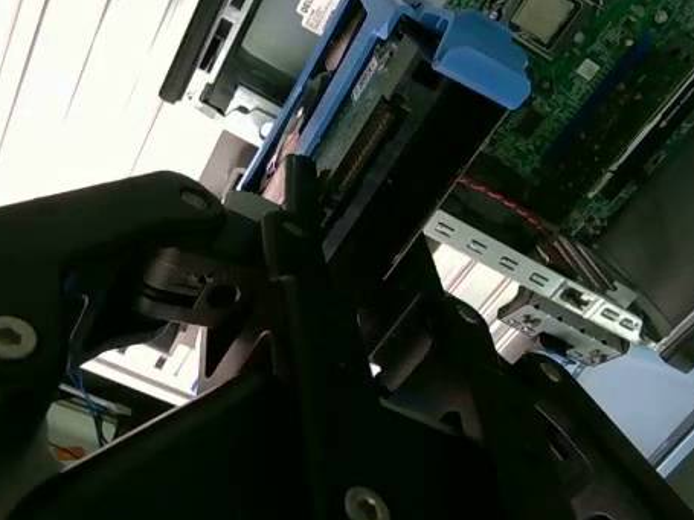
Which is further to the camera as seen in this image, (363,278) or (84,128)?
(84,128)

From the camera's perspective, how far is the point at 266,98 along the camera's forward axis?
11.57 inches

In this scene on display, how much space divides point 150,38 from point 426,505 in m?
0.435

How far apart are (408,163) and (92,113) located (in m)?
0.406

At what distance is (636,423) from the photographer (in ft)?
2.046

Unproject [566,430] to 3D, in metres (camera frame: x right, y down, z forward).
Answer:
(0.040, 0.031, 0.113)

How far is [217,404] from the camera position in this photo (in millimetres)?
77

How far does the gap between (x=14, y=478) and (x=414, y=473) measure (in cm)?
4.8

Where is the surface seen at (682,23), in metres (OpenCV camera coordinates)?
(0.233, -0.165, 0.436)

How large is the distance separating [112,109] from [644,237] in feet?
1.385

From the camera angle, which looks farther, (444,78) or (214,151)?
(214,151)

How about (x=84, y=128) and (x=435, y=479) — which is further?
(x=84, y=128)

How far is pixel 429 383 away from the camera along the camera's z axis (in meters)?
0.115

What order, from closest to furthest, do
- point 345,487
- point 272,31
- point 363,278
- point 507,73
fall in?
point 345,487, point 507,73, point 363,278, point 272,31

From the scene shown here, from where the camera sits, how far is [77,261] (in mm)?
83

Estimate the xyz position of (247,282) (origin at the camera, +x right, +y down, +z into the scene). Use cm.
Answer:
(-1.8, 0.4, 11.0)

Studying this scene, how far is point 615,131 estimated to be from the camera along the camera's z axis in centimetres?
42.0

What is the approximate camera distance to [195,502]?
2.54 inches

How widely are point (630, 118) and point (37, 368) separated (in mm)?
425

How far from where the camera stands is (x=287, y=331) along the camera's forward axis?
0.289ft

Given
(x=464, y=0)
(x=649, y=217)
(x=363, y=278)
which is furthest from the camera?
(x=649, y=217)

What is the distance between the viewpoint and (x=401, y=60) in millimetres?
132

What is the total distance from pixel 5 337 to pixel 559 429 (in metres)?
0.094
